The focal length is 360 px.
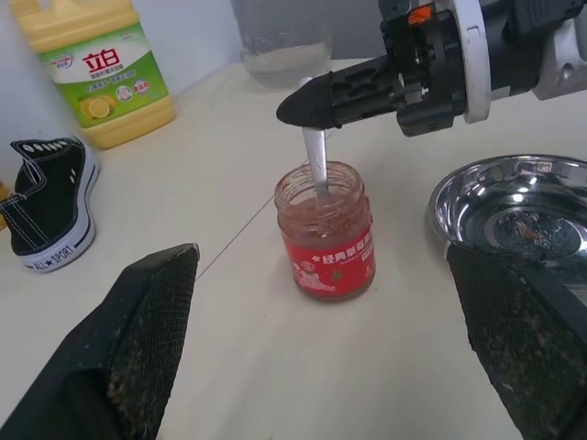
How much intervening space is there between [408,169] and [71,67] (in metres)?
0.453

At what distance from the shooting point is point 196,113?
0.596m

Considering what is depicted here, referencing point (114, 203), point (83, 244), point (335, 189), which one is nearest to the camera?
point (335, 189)

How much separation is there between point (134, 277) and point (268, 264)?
0.212 meters

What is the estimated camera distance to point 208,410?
201mm

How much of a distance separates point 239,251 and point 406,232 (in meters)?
0.135

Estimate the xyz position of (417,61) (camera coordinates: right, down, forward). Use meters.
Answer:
(0.063, -0.082, 0.181)

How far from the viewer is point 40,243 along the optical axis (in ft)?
1.032

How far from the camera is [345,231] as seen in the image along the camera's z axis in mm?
204

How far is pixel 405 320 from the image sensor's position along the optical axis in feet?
0.724

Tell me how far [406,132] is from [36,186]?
0.324 m

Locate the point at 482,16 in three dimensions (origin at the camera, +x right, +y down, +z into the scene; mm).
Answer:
(87, -95, 163)

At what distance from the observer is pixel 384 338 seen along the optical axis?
21.4 centimetres

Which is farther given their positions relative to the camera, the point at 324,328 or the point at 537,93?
the point at 324,328

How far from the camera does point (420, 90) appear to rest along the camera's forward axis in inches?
7.24

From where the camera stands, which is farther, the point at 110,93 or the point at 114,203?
the point at 110,93

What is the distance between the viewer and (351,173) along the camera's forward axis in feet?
0.701

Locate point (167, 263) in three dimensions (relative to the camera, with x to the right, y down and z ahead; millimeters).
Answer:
(-28, 9, 79)

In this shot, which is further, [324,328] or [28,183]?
[28,183]

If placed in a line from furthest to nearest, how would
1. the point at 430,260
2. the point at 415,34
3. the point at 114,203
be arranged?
the point at 114,203
the point at 430,260
the point at 415,34

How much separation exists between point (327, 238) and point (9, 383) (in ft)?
0.787

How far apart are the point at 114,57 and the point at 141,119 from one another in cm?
9.2

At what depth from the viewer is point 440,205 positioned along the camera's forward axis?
0.261m
